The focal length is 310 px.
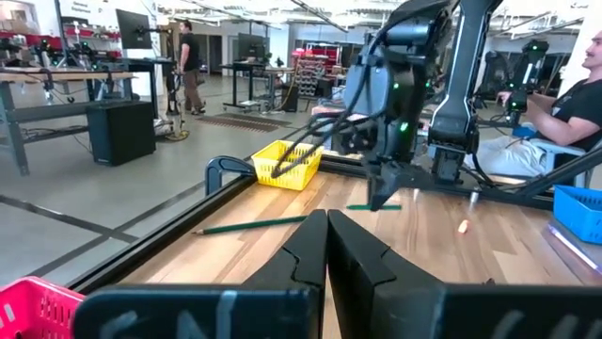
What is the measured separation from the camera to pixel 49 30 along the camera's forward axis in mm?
3226

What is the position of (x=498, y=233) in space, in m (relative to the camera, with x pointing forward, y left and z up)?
(0.480, -0.310, -0.097)

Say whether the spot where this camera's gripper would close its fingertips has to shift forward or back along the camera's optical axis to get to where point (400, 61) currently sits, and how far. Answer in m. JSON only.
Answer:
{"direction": "forward", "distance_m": 0.228}

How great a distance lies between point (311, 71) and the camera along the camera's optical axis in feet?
15.659

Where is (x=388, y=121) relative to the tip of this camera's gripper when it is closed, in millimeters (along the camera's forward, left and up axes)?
(240, -88, 78)

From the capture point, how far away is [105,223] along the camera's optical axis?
1975 mm

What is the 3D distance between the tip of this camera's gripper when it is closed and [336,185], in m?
0.516

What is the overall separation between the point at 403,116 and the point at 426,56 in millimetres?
69

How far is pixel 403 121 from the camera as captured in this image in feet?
1.158

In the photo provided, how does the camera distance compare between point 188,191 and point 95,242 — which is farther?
point 188,191

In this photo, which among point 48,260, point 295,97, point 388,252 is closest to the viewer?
point 388,252

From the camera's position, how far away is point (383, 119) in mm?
346

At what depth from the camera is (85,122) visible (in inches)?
135.89

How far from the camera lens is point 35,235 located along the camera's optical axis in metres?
1.788

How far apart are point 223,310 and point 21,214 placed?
8.919 feet

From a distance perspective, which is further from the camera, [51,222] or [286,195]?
[51,222]

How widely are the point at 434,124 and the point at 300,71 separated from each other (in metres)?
4.473

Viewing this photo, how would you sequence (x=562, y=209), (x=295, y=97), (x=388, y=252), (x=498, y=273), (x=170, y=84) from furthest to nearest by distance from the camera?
1. (x=295, y=97)
2. (x=170, y=84)
3. (x=562, y=209)
4. (x=498, y=273)
5. (x=388, y=252)

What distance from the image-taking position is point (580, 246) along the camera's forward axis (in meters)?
0.457

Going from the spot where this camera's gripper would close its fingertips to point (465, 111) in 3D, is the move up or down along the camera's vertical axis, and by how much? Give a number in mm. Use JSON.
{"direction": "up", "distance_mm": 132}

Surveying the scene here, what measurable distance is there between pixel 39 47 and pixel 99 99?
0.667m

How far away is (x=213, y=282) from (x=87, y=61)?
12.685ft

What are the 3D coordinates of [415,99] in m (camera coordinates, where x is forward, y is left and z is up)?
(0.345, -0.128, 0.082)

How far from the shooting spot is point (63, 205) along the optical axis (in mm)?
2145

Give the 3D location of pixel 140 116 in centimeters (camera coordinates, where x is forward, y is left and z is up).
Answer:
(314.5, 168.5, 57.8)

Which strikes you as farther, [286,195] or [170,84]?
[170,84]

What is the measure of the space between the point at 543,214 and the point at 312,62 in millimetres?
4540
